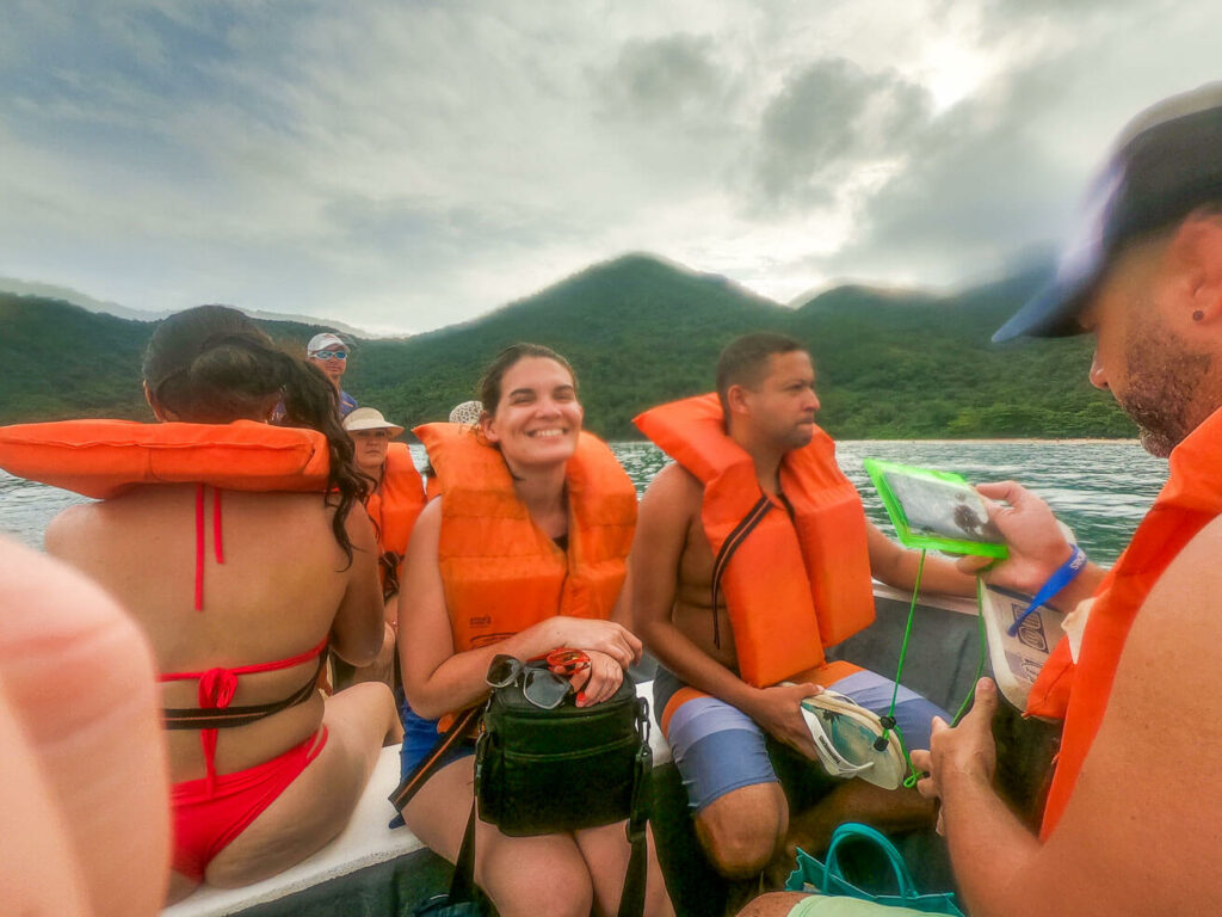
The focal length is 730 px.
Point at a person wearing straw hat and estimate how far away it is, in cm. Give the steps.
Position in the image: (386, 517)
Opposite edges: (380, 412), (386, 681)
Size in pixels = √((386 − 380)² + (681 − 412)²) = 269 px
Actual size ≈ 72.8 cm
Distance from the camera = focal length × actual size ÷ size in pixels = 730 × 72.8 ÷ 269 = 197.6 cm
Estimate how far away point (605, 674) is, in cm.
74.7
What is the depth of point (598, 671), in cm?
74.6
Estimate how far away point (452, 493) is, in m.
0.93
